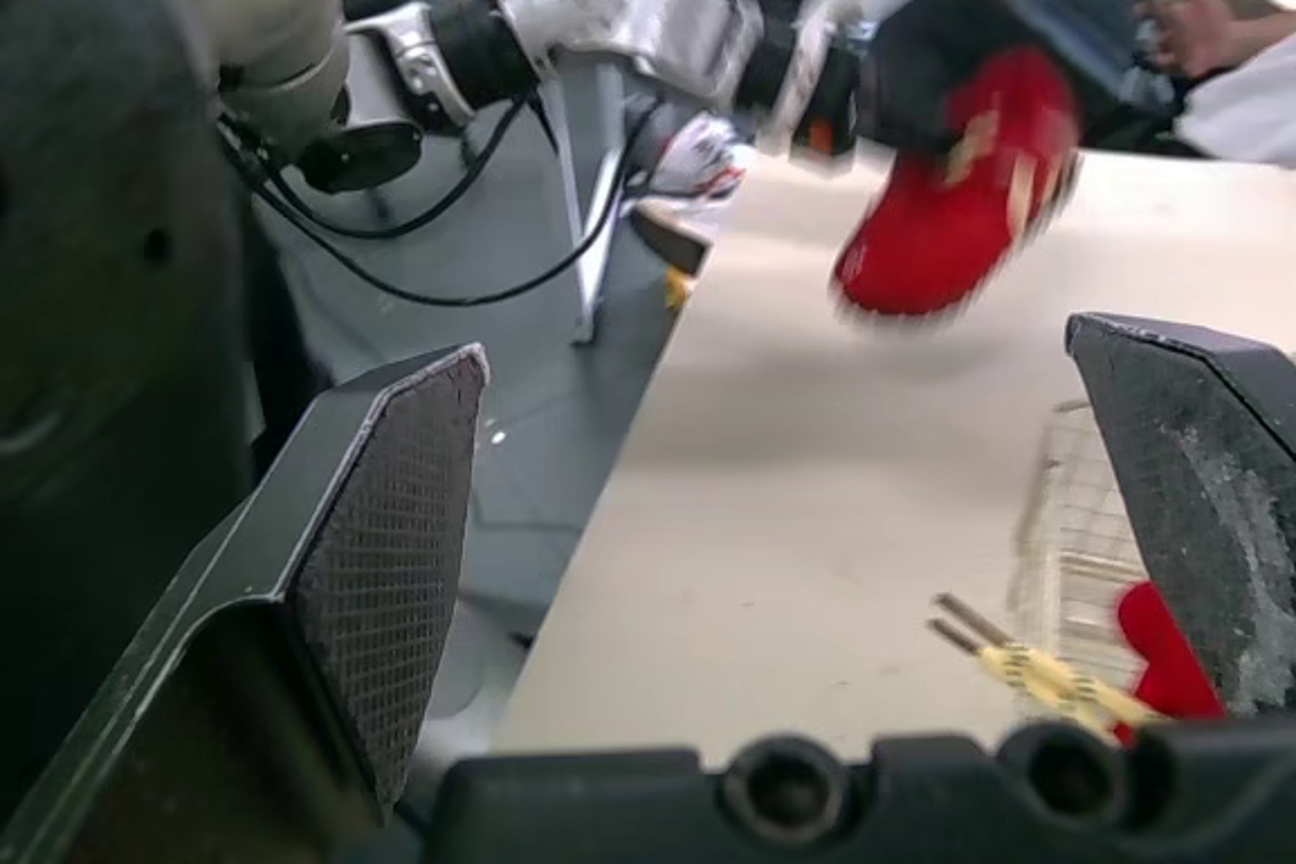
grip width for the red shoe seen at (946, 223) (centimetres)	6.3
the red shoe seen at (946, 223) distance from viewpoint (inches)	15.9
